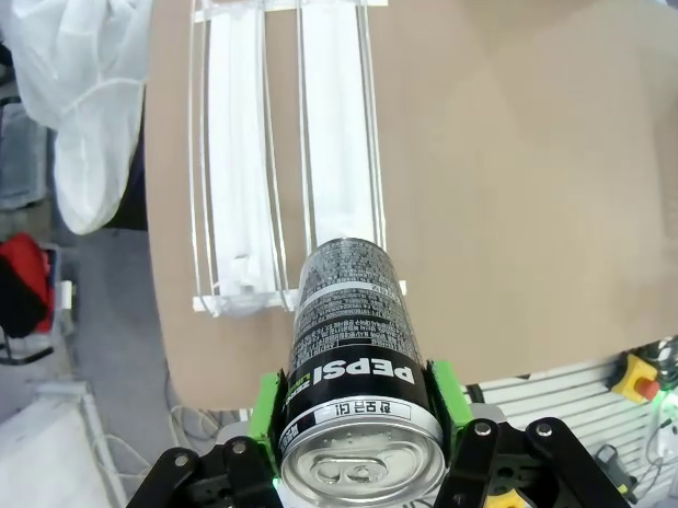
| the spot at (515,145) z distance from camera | 0.450 meters |
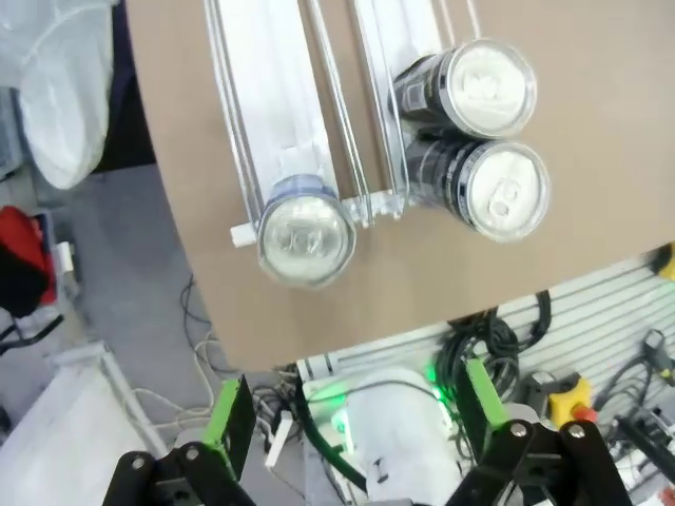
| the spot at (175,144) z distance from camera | 0.306 meters |
